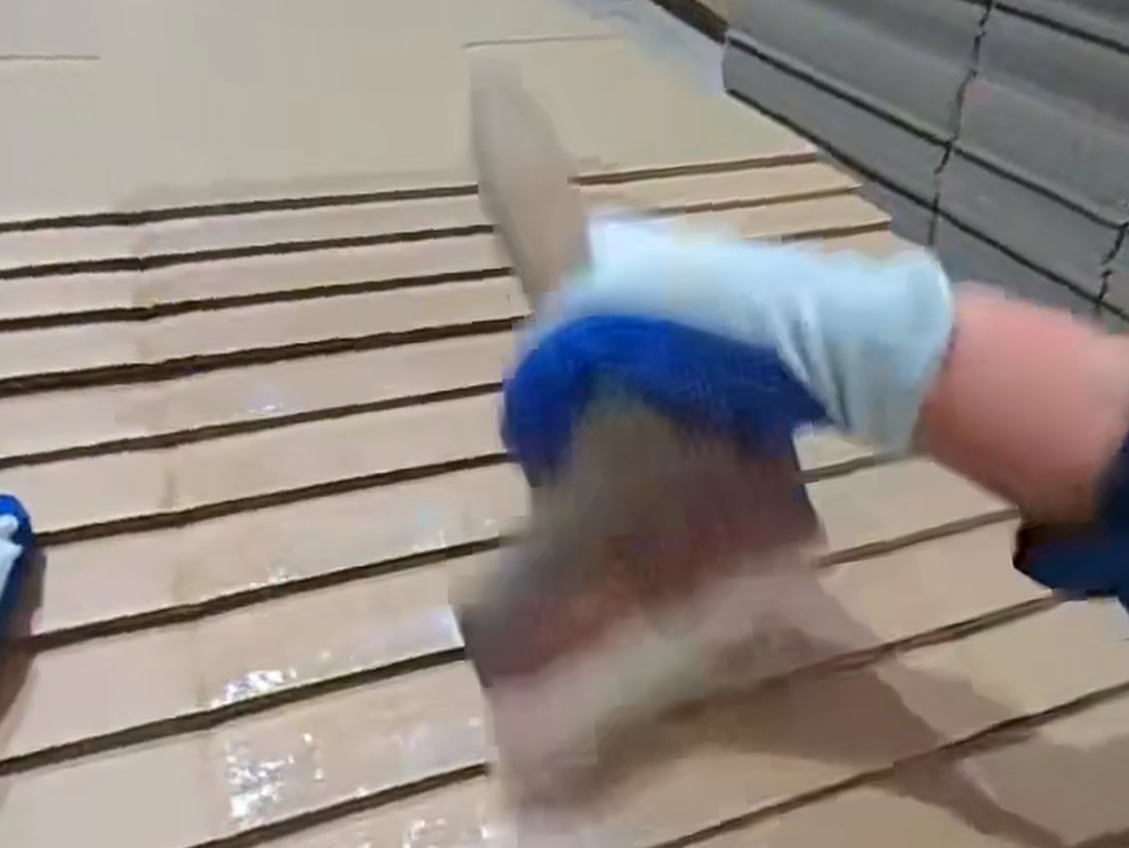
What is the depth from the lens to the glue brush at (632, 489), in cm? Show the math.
Opposite edges: (532, 95), (522, 812)
Physical size parallel to the image plane ≈ 22.5 cm
Size in pixels = √((532 − 522)² + (812 − 95)²) = 717 px
Focal length ≈ 1040 px
Distance from the camera = focal length × physical size ÷ size in pixels = 1040 × 22.5 ÷ 717 = 32.6 cm
